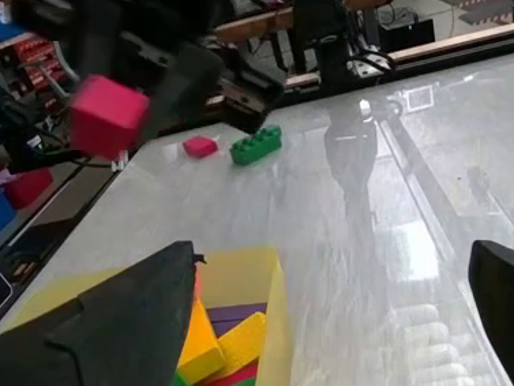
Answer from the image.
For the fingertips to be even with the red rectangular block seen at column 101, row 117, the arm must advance 113 mm.
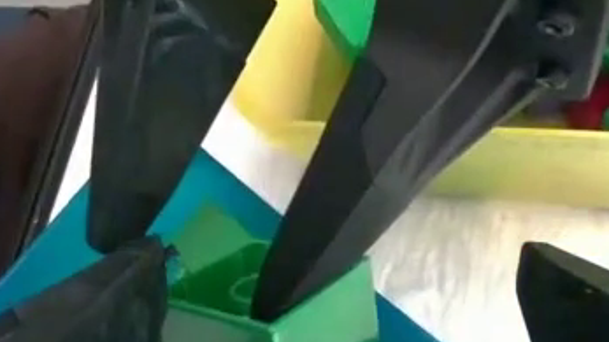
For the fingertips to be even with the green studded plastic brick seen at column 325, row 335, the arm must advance 7 mm.
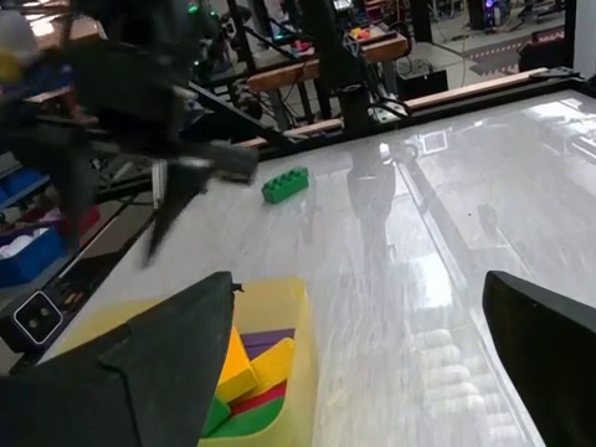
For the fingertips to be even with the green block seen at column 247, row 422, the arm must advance 84 mm.
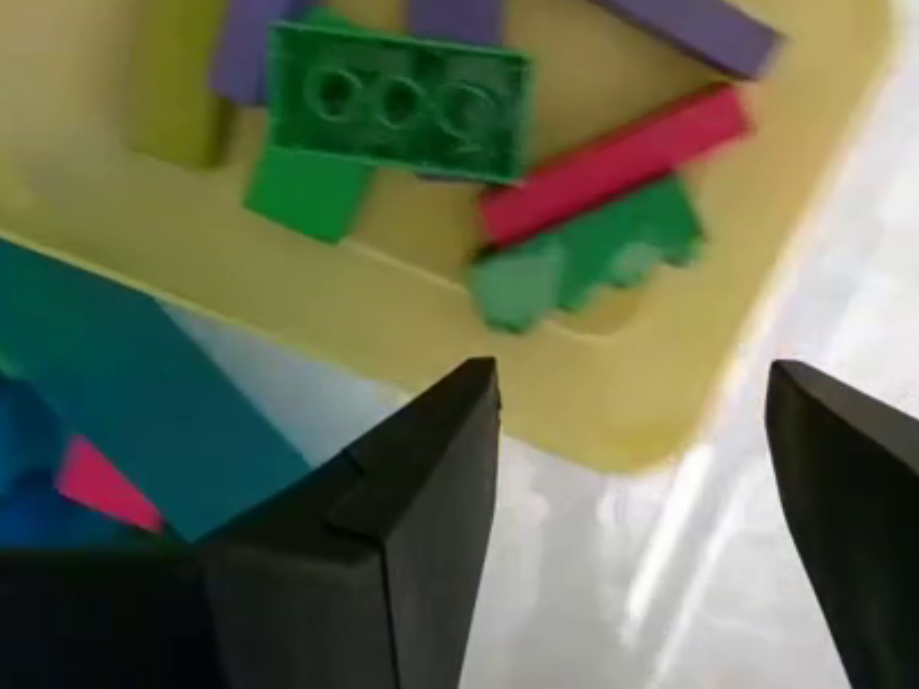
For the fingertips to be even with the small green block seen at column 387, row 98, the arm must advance 100 mm.
